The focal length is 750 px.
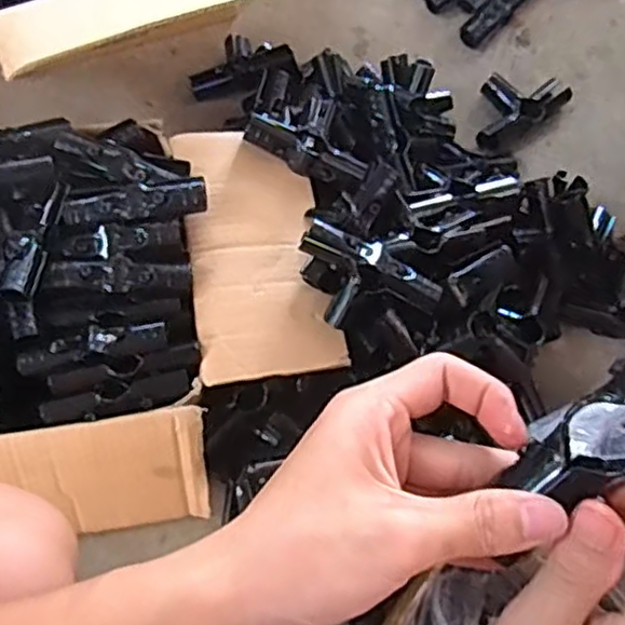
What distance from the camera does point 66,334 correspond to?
65.2cm

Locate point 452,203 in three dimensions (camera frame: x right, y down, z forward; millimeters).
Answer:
(139, -112, 759)

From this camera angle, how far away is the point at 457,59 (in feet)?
3.256

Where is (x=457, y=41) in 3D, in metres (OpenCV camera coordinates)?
(0.192, -0.368, 1.005)

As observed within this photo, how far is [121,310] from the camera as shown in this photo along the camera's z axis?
660 millimetres

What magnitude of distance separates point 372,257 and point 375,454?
0.405m

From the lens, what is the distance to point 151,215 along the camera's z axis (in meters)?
0.673

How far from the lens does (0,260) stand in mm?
637

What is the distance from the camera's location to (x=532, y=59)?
1.008 m

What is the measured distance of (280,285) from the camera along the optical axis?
70.4 cm

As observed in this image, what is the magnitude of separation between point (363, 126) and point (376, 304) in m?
0.234

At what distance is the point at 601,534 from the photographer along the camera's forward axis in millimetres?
270

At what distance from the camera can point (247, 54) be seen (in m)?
0.918

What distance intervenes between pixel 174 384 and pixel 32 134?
0.285 metres

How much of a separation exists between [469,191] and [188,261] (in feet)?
0.978

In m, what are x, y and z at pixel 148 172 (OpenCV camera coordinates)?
(-0.161, -0.138, 0.709)
